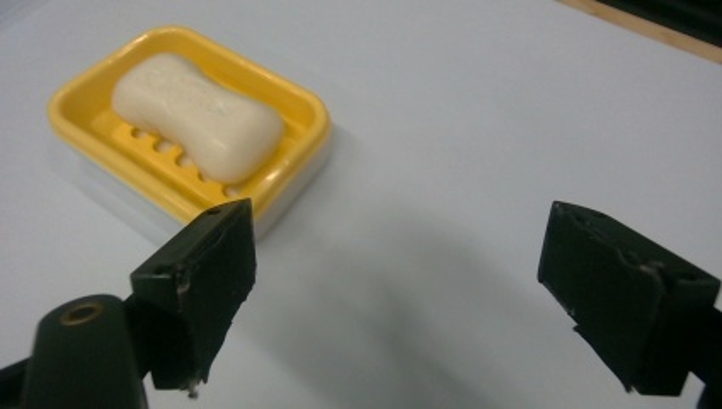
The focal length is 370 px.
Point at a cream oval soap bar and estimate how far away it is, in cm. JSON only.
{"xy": [223, 126], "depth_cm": 18.0}
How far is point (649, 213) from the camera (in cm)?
22.3
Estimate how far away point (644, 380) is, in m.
0.067
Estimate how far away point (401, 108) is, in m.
0.250
